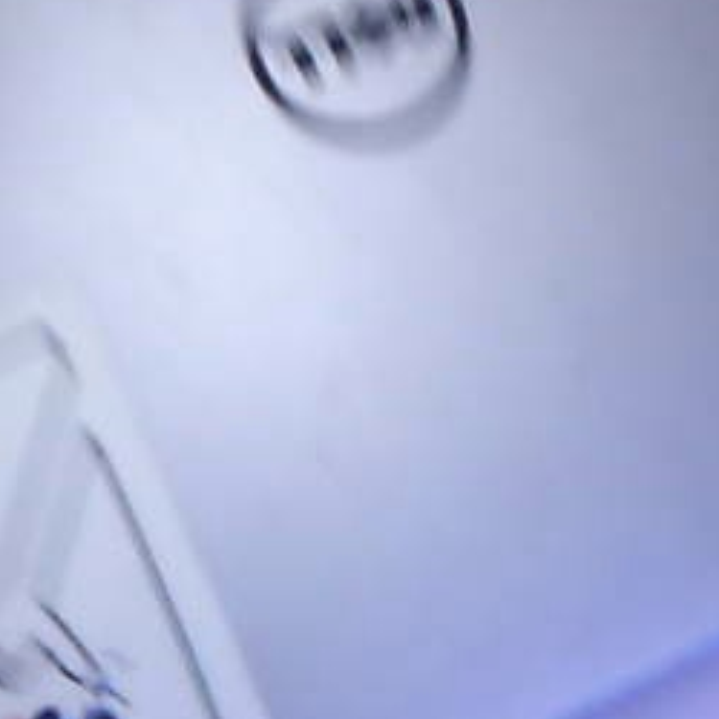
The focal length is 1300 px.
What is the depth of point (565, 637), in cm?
20.0
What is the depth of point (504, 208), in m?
0.218
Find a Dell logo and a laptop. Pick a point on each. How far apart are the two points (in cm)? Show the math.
Dell logo: at (355, 18), depth ≈ 22.7 cm
Laptop: at (271, 153), depth ≈ 22.0 cm
Difference in the image plane ≈ 2.8 cm
Depth difference = 22.7 - 22.0 = 0.7 cm
Distance = √(difference in the image plane² + depth difference²) = √(2.8² + 0.7²) = 2.9 cm
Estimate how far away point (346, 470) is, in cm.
20.6
